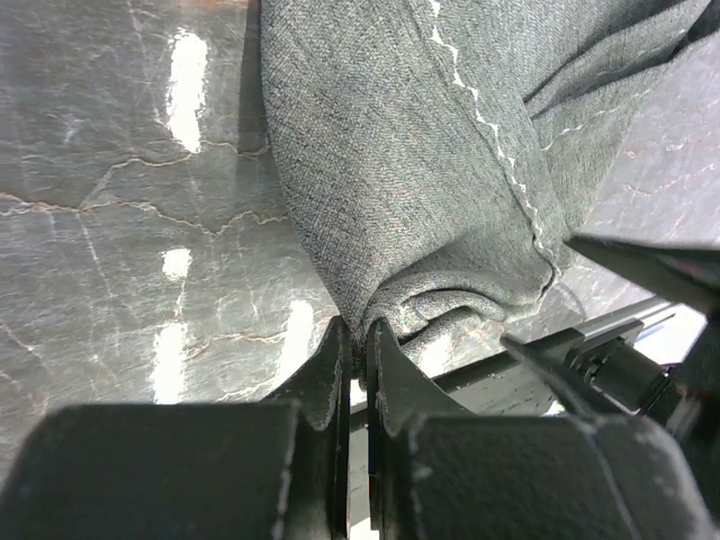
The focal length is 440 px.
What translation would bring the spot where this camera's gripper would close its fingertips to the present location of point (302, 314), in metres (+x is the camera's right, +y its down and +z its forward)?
(-0.026, 0.000, 0.042)

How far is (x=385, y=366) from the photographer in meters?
0.098

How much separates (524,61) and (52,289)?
0.650 ft

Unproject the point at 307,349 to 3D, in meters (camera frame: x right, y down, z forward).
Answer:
(-0.027, 0.036, 0.205)

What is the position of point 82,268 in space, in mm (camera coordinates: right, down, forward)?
(-82, -1, 126)

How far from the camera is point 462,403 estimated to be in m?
0.354

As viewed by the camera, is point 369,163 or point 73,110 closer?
point 73,110

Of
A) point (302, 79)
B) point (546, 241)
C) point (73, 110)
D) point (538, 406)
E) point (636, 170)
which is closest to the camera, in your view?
point (73, 110)

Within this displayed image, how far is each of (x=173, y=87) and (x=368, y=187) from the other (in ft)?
0.237

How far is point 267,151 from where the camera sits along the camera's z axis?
5.61 inches

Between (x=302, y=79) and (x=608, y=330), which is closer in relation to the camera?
(x=302, y=79)

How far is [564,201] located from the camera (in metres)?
0.267

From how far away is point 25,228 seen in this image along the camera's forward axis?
0.370ft

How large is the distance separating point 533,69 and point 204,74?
14.7cm

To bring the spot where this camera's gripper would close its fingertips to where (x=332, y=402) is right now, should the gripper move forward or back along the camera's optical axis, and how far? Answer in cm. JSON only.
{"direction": "back", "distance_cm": 7.1}

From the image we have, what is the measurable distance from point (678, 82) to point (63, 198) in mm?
365

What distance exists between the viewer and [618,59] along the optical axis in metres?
0.217

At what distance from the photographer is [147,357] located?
0.155 m

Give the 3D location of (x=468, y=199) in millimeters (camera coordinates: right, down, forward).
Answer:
(49, -34, 210)

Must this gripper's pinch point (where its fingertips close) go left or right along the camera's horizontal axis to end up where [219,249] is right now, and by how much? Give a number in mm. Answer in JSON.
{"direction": "left", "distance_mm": 48}

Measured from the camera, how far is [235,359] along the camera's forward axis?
0.593 ft

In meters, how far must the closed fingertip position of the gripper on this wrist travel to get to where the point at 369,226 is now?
0.037

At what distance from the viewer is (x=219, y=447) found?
0.031 metres

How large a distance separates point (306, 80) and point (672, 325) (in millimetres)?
822

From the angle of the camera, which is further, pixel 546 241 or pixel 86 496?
pixel 546 241

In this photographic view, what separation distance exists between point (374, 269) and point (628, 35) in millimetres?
175

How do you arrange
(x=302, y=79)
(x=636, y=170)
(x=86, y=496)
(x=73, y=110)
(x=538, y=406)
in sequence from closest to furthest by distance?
(x=86, y=496) < (x=73, y=110) < (x=302, y=79) < (x=636, y=170) < (x=538, y=406)
